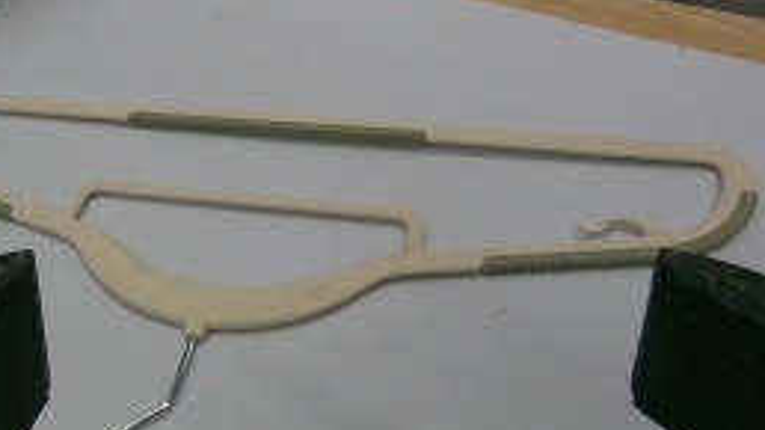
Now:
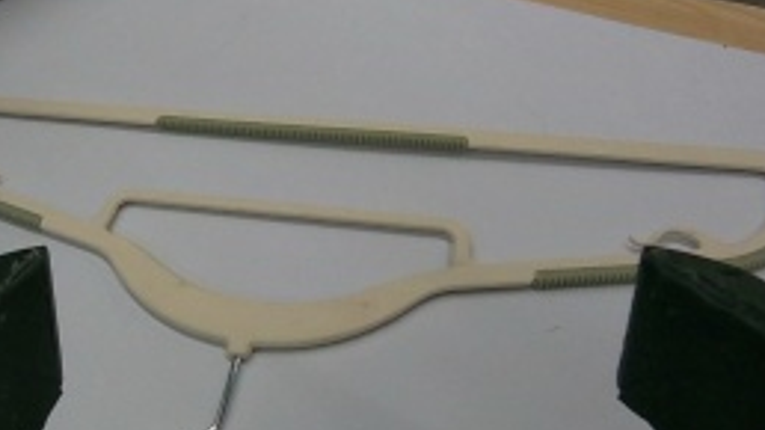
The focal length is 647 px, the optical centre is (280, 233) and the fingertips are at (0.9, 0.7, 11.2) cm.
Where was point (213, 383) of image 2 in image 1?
[167, 362]
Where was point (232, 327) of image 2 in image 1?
[189, 310]
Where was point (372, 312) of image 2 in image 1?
[324, 296]
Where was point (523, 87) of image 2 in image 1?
[484, 85]
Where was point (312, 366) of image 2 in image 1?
[266, 347]
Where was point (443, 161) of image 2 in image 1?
[402, 155]
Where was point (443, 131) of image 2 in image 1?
[398, 126]
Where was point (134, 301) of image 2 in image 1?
[97, 285]
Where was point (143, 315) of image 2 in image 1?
[105, 298]
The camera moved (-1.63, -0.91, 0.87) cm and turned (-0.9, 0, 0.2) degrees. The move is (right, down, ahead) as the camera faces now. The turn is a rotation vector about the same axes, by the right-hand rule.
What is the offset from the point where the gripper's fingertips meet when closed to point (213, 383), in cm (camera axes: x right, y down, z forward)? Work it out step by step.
In image 1: (167, 362)
Lens distortion: small
With the camera's turn undone = (167, 362) rotated by (0.9, 0, -0.2) degrees = (168, 352)
Parallax in x = 168 − 213 = -45 px
Pixels from centre = 168 − 280 = -112 px
Depth = (focal length × move right − pixels from centre × move ahead) / parallax = (647 × (-1.63) − (-112) × 0.87) / (-45) = (-1054.61 − (-97.44)) / (-45) = -957.17 / (-45) = 21.3 cm
Right of the camera = (x − centre x) × depth / focal length = (213 − 280) × 21.3 / 647 = -2.2 cm
Down from the camera = (y − centre y) × depth / focal length = (383 − 233) × 21.3 / 647 = 4.9 cm
Offset = (right, down, depth) − fingertips = (-2.2, 4.9, 21.3) − (0.9, 0.7, 11.2) = (-3.1, 4.2, 10.1) cm
Is that point where the fingertips would close? no
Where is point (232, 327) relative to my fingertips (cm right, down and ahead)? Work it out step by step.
In image 1: (189, 310)
Lens distortion: small
With the camera's turn undone = (189, 310) rotated by (0.9, 0, -0.2) degrees = (189, 300)
Parallax in x = 189 − 232 = -43 px
Pixels from centre = 189 − 280 = -91 px
Depth = (focal length × move right − pixels from centre × move ahead) / parallax = (647 × (-1.63) − (-91) × 0.87) / (-43) = (-1054.61 − (-79.17)) / (-43) = -975.44 / (-43) = 22.7 cm
Right of the camera = (x − centre x) × depth / focal length = (232 − 280) × 22.7 / 647 = -1.7 cm
Down from the camera = (y − centre y) × depth / focal length = (327 − 233) × 22.7 / 647 = 3.3 cm
Offset = (right, down, depth) − fingertips = (-1.7, 3.3, 22.7) − (0.9, 0.7, 11.2) = (-2.6, 2.6, 11.5) cm
Is that point where the fingertips would close? no
